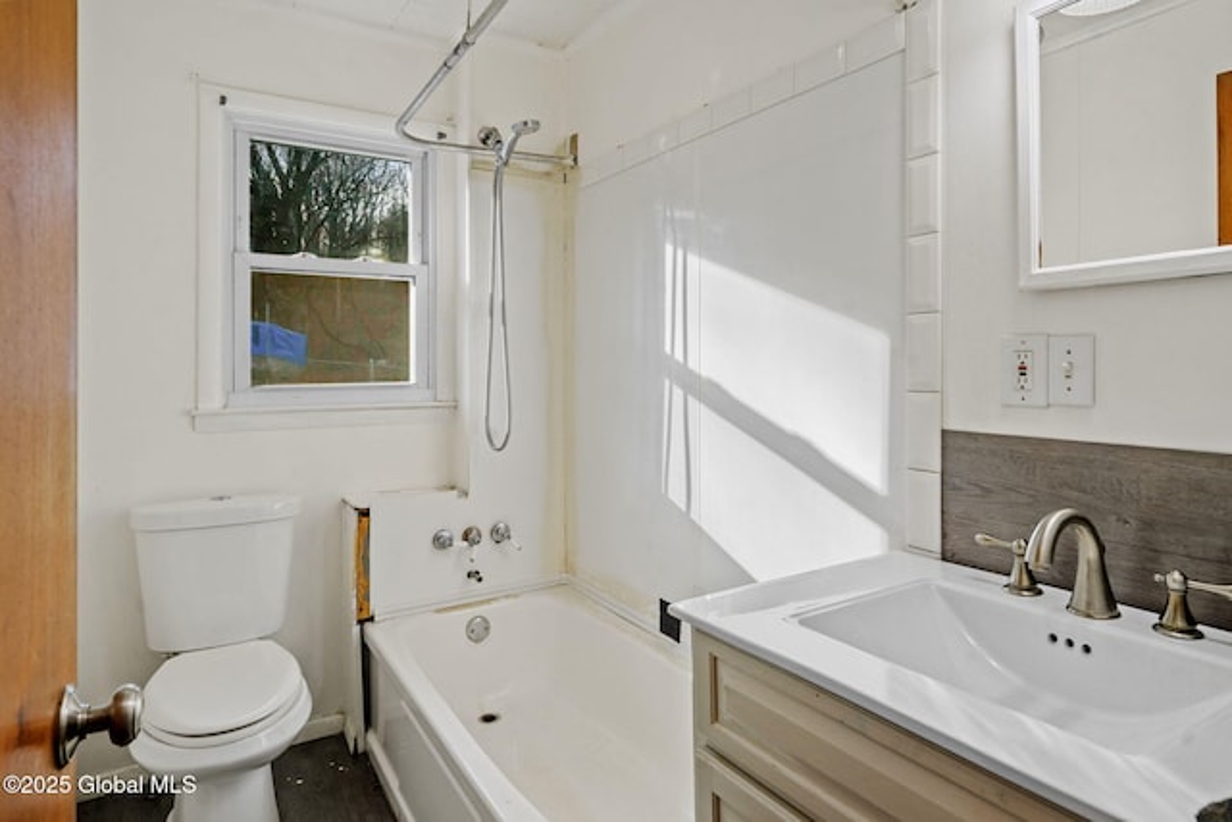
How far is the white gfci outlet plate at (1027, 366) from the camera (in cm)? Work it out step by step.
Edges: (1024, 333), (1024, 407)
Real span ≈ 13.2 cm
Span in pixels = 407 - 333 = 74 px
Focal length ≈ 720 px
Depth = focal length × real span / span in pixels = 720 × 13.2 / 74 = 128.4 cm
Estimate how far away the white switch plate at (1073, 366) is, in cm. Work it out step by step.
Edges: (1071, 334), (1071, 407)
Real span ≈ 12.4 cm
Span in pixels = 407 - 334 = 73 px
Depth = focal length × real span / span in pixels = 720 × 12.4 / 73 = 122.3 cm
